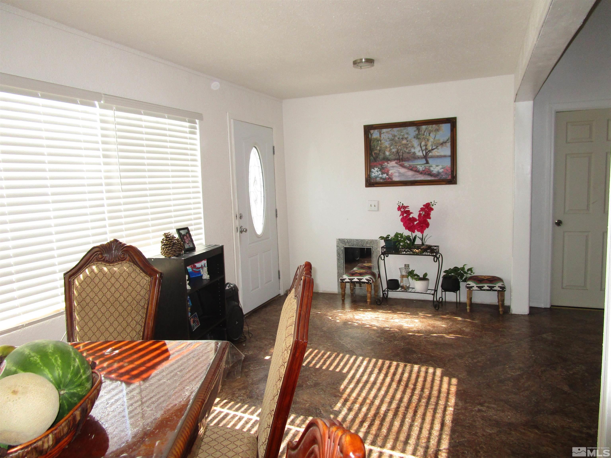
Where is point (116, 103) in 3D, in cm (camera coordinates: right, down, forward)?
(-138, -92, 290)

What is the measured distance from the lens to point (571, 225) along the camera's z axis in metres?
4.21

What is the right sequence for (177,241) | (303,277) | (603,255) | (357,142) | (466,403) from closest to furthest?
(303,277) < (466,403) < (177,241) < (603,255) < (357,142)

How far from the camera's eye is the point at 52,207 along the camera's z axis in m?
2.53

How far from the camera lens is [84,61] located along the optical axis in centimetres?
271

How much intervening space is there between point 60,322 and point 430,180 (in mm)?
3870

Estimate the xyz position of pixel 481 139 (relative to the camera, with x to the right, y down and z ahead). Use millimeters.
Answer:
(1963, -1002, 4441)

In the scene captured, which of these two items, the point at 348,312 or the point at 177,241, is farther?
the point at 348,312

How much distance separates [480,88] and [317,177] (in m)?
2.13

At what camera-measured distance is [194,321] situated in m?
3.20

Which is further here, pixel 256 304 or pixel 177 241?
pixel 256 304

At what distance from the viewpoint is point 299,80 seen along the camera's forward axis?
419cm

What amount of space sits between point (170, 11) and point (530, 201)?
365cm

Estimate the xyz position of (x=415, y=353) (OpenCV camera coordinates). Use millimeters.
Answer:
(924, 1044, 3332)

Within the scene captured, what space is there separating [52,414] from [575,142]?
15.9 feet

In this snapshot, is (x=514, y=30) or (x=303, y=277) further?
(x=514, y=30)

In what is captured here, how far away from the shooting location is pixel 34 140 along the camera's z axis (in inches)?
95.7

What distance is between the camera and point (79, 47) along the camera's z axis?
2668 mm

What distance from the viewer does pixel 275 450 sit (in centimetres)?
109

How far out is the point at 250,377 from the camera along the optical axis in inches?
118

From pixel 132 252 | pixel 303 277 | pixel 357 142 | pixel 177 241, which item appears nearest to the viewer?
pixel 303 277

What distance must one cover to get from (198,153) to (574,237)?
3972 mm

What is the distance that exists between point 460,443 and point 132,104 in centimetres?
316
